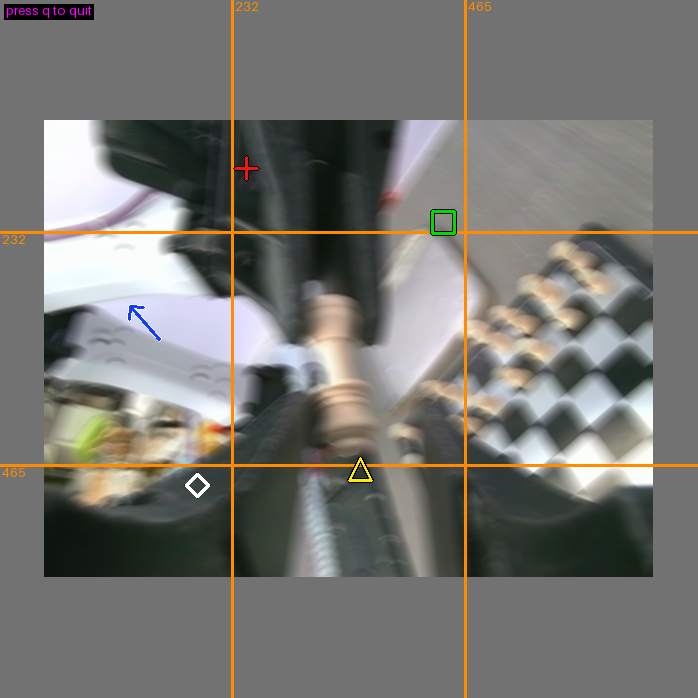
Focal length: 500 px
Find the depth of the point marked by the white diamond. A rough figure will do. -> 0.08 m
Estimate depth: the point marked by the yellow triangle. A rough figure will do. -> 0.60 m
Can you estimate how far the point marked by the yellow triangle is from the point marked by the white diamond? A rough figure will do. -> 0.53 m
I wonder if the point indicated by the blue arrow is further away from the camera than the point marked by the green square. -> yes
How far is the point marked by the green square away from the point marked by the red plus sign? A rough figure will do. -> 0.46 m
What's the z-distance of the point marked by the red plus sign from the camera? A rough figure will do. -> 0.19 m
